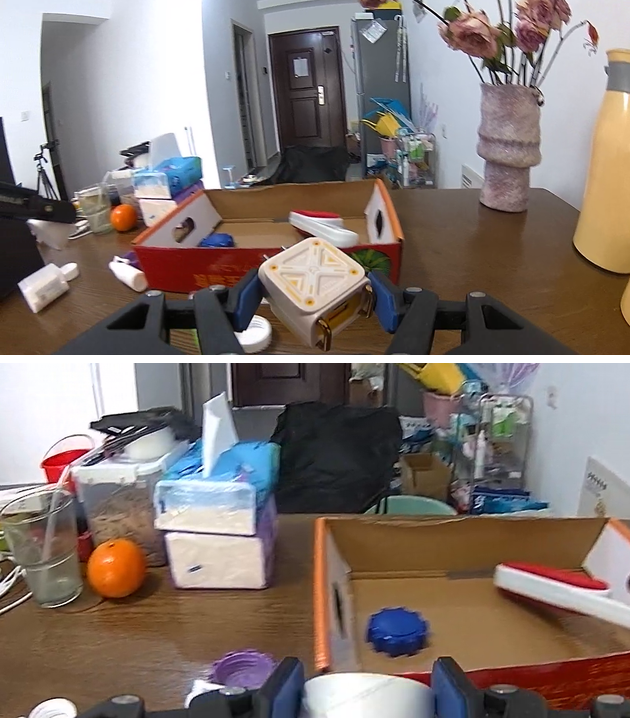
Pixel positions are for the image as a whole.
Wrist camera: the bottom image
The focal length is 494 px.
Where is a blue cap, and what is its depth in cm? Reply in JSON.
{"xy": [397, 631], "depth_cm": 41.5}
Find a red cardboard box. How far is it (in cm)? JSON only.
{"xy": [571, 676], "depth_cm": 31.0}
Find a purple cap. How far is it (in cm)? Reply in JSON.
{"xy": [241, 669], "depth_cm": 37.1}
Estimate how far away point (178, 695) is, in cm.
36.0
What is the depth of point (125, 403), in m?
2.463
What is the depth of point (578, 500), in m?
1.661
